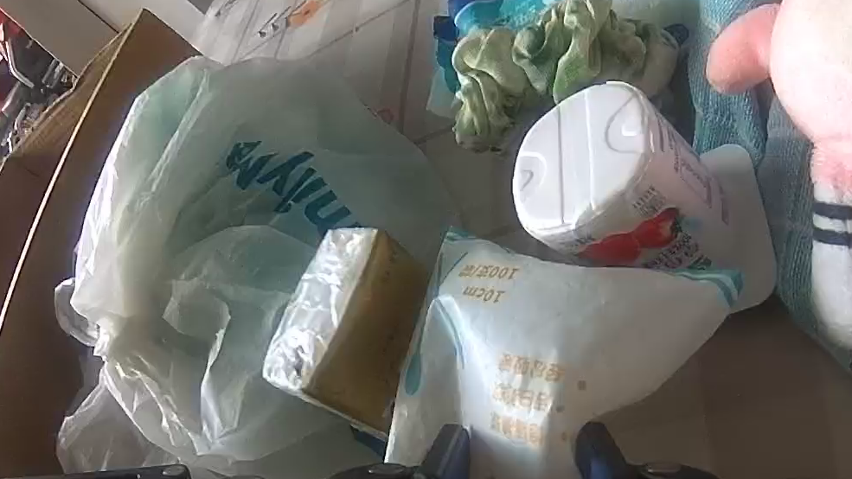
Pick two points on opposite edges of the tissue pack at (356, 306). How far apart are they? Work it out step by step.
Real size ≈ 5.2 cm
Endpoints: (321, 407), (382, 232)
Size in the image = sqrt((382 - 321)^2 + (407 - 232)^2) = 185 px
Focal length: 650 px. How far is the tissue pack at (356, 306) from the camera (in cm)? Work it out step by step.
Distance from the camera = focal length * real size / size in the image = 650 * 5.2 / 185 = 18.3 cm
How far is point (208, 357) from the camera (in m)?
0.21
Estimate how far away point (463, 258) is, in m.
0.16
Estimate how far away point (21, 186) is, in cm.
50.7
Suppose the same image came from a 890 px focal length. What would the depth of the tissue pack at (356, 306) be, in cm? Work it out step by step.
Distance from the camera = focal length * real size / size in the image = 890 * 5.2 / 185 = 25.0 cm
